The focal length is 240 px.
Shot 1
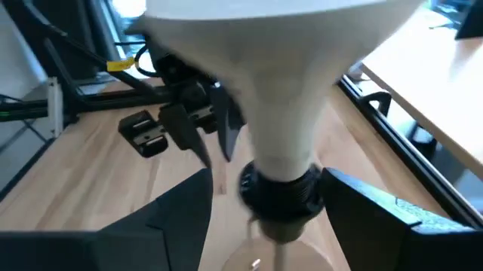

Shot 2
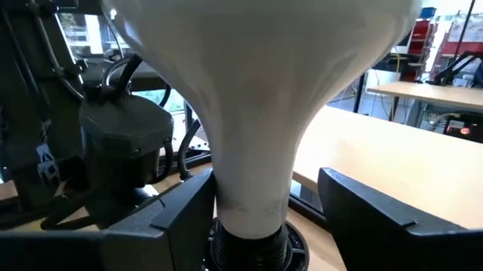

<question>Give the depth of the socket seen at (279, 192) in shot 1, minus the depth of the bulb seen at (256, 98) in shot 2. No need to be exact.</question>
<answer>44 millimetres</answer>
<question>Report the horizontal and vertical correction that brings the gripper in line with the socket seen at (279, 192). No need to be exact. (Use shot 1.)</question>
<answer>5 millimetres to the right; 6 millimetres down</answer>
